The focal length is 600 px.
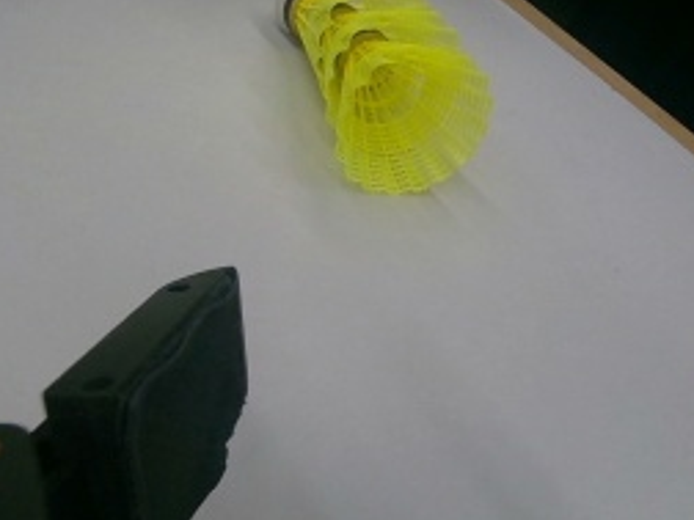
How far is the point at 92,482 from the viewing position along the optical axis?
0.068 meters

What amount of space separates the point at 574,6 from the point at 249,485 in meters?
1.533

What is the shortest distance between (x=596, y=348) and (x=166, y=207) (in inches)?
6.49

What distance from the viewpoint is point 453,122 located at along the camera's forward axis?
24.7cm

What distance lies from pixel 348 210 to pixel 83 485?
0.572ft

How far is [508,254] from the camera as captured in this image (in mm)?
246

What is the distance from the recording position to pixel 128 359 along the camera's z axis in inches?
2.86

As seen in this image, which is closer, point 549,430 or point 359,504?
point 359,504

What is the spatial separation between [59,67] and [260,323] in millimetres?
134

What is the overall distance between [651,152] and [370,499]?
31.0 centimetres

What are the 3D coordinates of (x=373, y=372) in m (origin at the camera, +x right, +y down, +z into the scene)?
(0.009, 0.035, 0.185)

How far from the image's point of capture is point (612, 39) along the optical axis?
1.404 meters

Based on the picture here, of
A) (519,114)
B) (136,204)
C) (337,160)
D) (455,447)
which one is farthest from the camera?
(519,114)

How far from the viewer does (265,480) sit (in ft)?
0.505

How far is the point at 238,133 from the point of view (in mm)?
246

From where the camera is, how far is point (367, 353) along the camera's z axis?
0.190 m

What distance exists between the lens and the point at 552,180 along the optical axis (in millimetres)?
300

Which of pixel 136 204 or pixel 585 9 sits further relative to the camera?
pixel 585 9

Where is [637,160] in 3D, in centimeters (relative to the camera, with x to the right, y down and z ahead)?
(17.9, -6.1, 34.9)

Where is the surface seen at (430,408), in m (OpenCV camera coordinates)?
(0.026, 0.046, 0.182)

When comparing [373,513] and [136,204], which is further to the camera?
[136,204]

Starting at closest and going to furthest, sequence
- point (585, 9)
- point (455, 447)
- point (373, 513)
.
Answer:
point (373, 513), point (455, 447), point (585, 9)

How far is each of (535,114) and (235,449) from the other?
0.895ft
